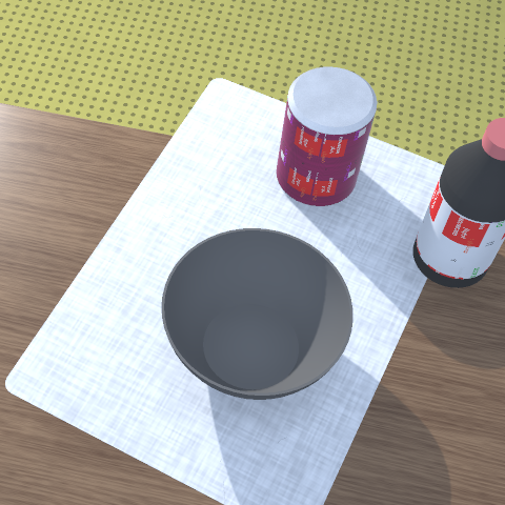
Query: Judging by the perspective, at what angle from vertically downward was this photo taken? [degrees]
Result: 33°.
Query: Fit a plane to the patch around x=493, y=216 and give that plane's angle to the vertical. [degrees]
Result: 0°.
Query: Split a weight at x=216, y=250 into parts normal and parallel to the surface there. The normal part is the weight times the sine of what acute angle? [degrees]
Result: 19°.
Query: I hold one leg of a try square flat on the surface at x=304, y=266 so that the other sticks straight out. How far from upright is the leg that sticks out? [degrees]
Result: 68°.
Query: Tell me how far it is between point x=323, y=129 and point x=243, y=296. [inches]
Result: 6.0 inches.
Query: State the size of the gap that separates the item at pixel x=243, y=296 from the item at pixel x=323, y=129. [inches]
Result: 3.1 inches.
